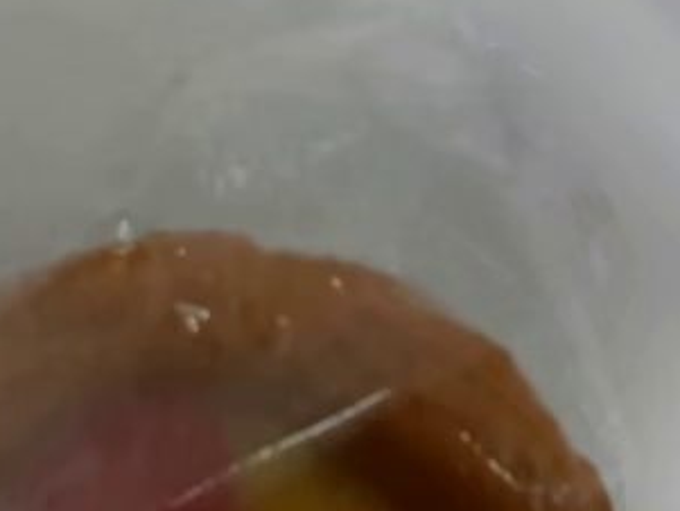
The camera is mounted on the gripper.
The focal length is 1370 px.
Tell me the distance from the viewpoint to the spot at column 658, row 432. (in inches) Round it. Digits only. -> 6
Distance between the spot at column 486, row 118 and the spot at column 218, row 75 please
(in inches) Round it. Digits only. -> 1
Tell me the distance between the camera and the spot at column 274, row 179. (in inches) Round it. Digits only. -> 6
